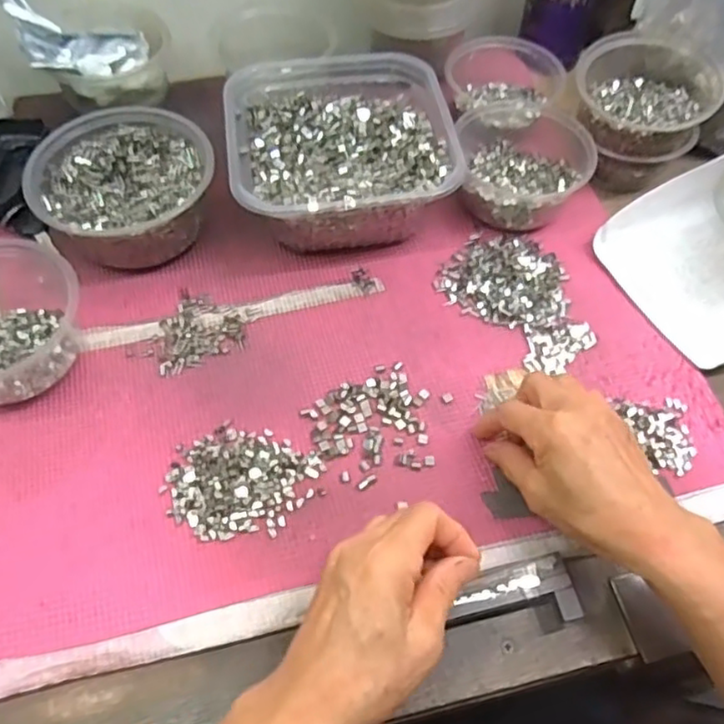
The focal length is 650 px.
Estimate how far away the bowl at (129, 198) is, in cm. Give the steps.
Edge pixels: (21, 181), (212, 181)
Physical size ≈ 15.2 cm
Size in the image = 212 − 21 = 191 px
Distance from the camera = focal length × physical size / size in the image = 650 × 15.2 / 191 = 51.7 cm
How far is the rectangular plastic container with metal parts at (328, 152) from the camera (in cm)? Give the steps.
Edge pixels: (226, 152), (462, 152)
Physical size ≈ 19.6 cm
Size in the image = 462 − 226 = 236 px
Distance from the camera = focal length × physical size / size in the image = 650 × 19.6 / 236 = 54.0 cm
